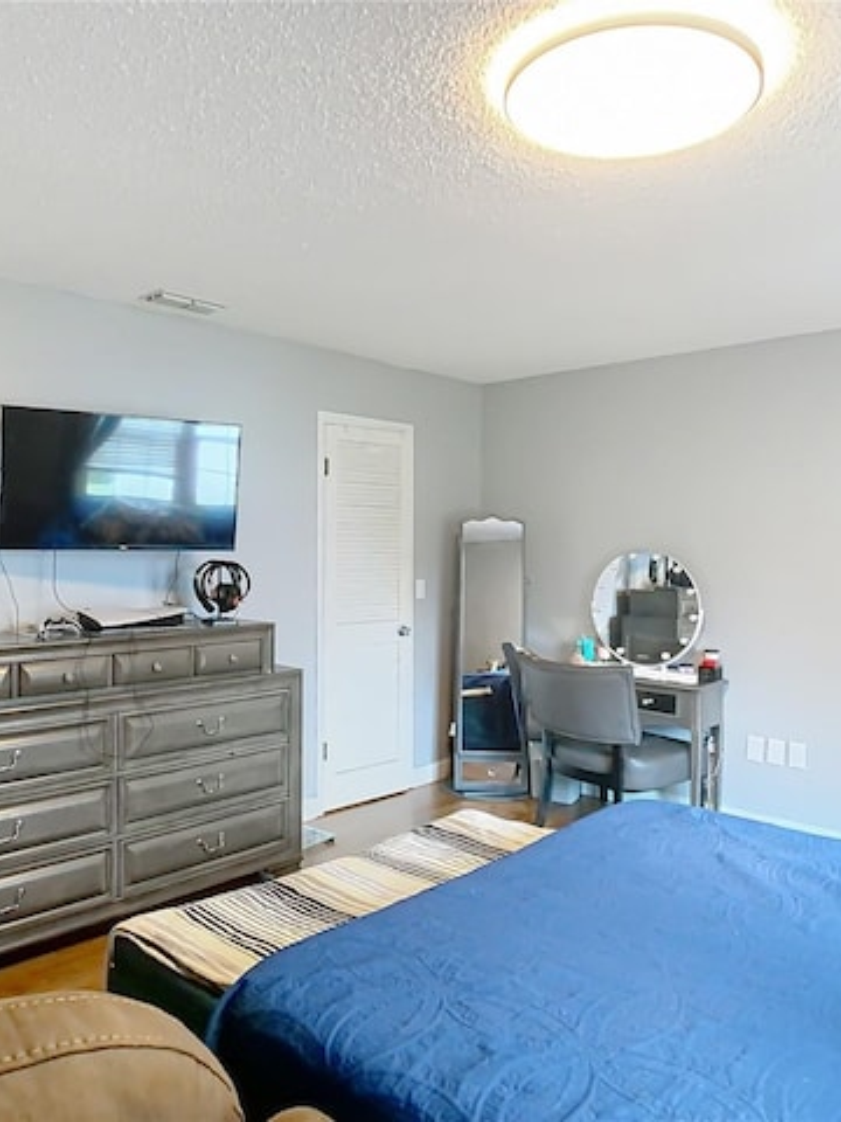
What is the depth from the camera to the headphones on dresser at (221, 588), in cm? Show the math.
Edge pixels: (220, 558), (220, 619)
True size across the view ≈ 26.3 cm
Apparent size = 619 − 558 = 61 px
Focal length ≈ 850 px
Distance = focal length × true size ÷ apparent size = 850 × 26.3 ÷ 61 = 366.5 cm
